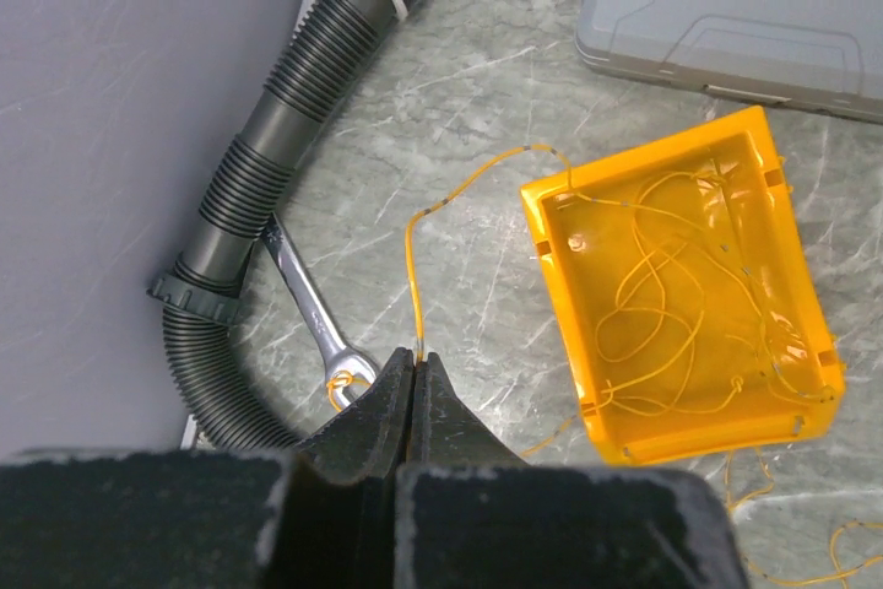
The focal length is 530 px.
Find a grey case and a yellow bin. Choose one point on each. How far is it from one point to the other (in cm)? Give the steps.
Grey case: at (861, 58), depth ≈ 25.5 cm
Yellow bin: at (709, 368), depth ≈ 33.0 cm
Difference across the image ≈ 16.5 cm
Depth difference = 33.0 - 25.5 = 7.5 cm
Distance = √(difference across the image² + depth difference²) = √(16.5² + 7.5²) = 18.1 cm
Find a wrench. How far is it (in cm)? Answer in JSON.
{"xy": [345, 361], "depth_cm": 39.6}
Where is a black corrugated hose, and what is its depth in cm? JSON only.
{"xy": [345, 30], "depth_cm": 33.6}
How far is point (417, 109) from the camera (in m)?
0.37
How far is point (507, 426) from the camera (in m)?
0.37
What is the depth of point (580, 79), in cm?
33.8
